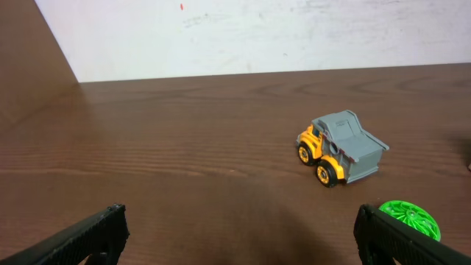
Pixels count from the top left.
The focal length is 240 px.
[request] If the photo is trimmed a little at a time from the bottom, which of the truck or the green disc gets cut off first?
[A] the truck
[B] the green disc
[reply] B
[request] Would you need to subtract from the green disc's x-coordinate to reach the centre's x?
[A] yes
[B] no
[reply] A
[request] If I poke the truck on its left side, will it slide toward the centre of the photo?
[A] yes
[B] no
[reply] B
